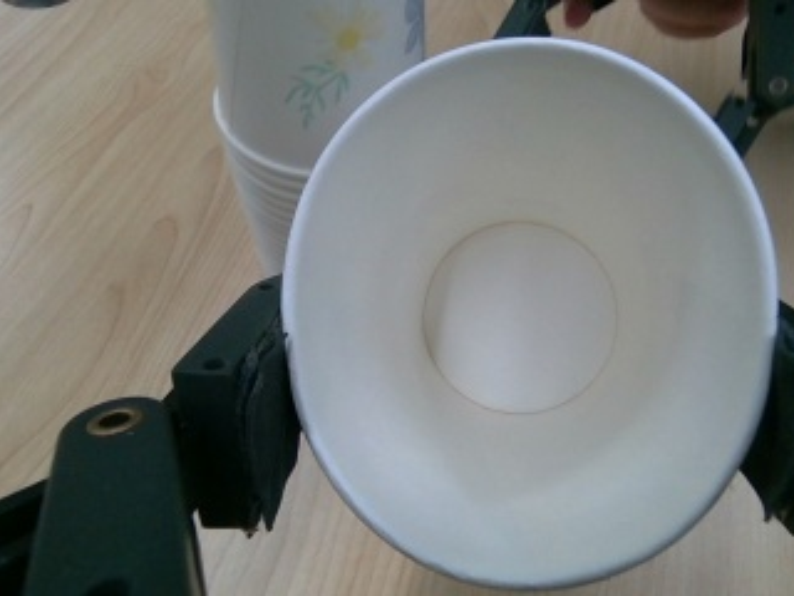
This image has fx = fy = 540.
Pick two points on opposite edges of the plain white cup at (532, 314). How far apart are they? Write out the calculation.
Physical size ≈ 7.2 cm
Opposite edges: (284, 314), (775, 314)
Apparent size = 775 − 284 = 491 px
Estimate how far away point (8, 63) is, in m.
0.30
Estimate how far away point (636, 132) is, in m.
0.08
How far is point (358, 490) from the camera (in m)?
0.08
